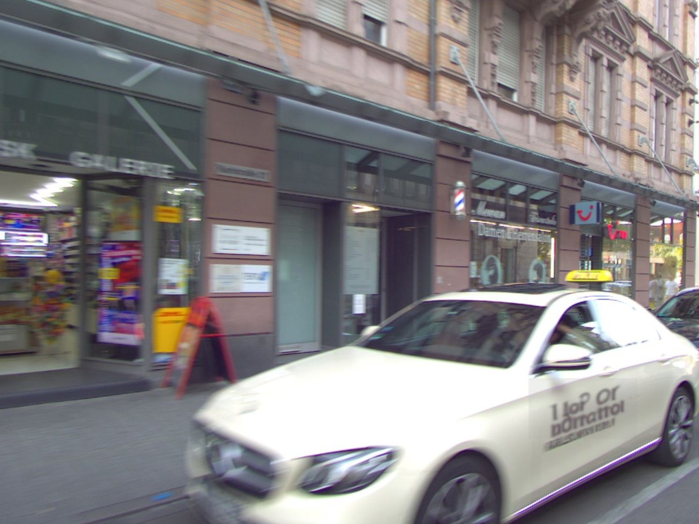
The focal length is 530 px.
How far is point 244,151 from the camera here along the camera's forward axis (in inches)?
280

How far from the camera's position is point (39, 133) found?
566 centimetres

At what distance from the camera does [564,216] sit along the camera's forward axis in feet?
40.8

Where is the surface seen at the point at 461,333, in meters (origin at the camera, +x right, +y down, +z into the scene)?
(1.02, 0.63, 4.78)

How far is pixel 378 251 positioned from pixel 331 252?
0.81 meters

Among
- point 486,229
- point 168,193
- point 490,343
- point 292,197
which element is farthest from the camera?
point 486,229

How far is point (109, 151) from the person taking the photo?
606cm

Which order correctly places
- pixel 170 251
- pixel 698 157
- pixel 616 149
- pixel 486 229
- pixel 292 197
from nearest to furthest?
pixel 170 251, pixel 292 197, pixel 486 229, pixel 616 149, pixel 698 157

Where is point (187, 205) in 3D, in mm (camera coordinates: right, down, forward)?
(-2136, -720, 7091)

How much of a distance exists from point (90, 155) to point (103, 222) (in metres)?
1.66

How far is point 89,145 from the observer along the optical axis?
19.4 feet

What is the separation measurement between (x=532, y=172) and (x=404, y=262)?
389 centimetres

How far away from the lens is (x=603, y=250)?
15.8m

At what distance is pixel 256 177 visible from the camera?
7.20 meters

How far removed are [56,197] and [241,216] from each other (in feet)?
21.0

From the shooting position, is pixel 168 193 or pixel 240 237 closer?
pixel 168 193

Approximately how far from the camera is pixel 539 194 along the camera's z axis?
12.8 m

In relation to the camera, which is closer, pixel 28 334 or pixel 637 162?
pixel 28 334

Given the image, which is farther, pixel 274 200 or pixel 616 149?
pixel 616 149

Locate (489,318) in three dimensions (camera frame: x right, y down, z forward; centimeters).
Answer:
(124, 47, 463)

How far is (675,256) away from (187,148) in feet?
57.8

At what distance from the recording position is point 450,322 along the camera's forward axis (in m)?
4.92

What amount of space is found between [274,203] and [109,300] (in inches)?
104
